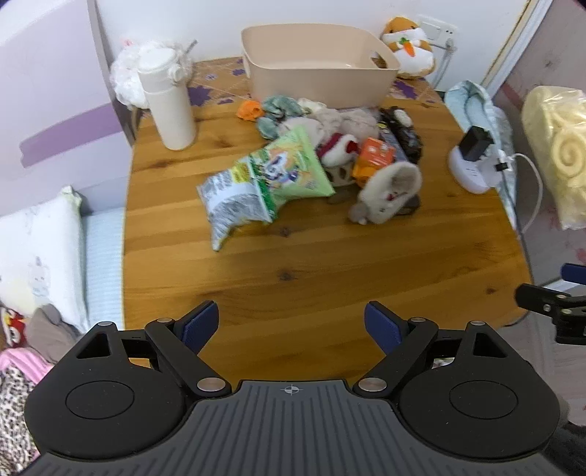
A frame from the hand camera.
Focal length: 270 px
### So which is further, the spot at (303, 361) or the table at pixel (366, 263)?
The farther one is the table at pixel (366, 263).

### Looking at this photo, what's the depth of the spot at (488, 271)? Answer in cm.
About 40.5 centimetres.

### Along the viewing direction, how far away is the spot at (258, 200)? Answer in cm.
Looks like 35.7 centimetres.

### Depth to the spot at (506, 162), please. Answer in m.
Estimated at 0.378 metres.

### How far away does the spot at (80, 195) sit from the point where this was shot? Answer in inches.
It's roughly 27.0 inches from the lens.

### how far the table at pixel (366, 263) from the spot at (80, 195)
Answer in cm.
~86.9 centimetres

